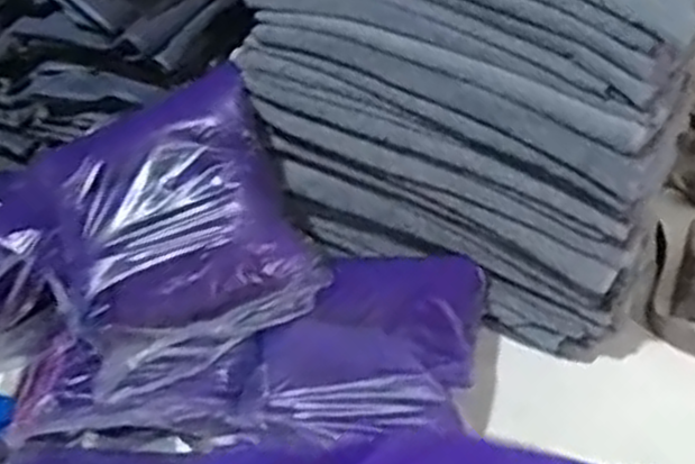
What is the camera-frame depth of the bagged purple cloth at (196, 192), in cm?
68.7
